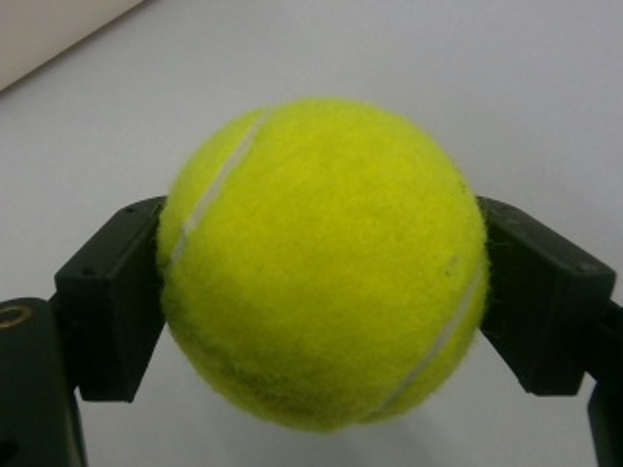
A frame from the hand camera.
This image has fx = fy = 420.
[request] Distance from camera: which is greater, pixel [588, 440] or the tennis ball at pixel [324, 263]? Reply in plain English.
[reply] When pixel [588, 440] and the tennis ball at pixel [324, 263] are compared by camera distance, the farther is pixel [588, 440].
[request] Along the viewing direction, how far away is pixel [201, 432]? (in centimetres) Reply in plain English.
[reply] From where the picture was taken, pixel [201, 432] is about 16.4 cm away.
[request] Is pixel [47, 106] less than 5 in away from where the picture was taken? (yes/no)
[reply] no
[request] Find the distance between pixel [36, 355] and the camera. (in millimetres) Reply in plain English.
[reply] From the lens, pixel [36, 355] is about 58 mm away.
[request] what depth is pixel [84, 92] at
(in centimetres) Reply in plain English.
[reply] Relative to the camera, pixel [84, 92] sits at a depth of 23.0 cm.
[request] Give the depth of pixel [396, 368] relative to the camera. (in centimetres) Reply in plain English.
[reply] The range from the camera to pixel [396, 368] is 7.3 cm.
